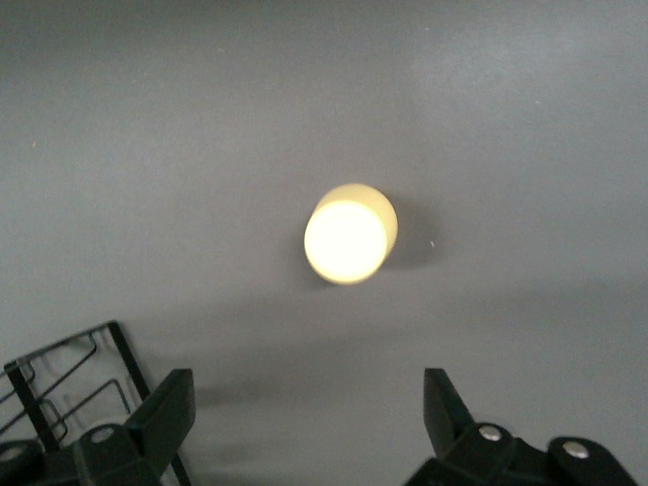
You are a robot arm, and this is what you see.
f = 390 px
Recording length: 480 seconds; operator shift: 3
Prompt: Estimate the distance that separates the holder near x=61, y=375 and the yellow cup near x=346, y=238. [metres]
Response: 0.357

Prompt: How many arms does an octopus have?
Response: An octopus has eight arms.

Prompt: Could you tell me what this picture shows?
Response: A pale yellow, cup-like object with a bright white top sits on a plain grey surface, with a black wire rack at the lower left and two black gripper fingers along the bottom edge.

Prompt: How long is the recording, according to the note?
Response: The recording is 480 seconds long.

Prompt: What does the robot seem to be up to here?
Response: Reaching toward a small object

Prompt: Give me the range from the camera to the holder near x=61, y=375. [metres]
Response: 0.411

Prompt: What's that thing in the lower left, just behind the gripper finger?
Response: A black wire rack

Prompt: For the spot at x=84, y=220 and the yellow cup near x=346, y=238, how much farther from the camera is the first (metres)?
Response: 0.110

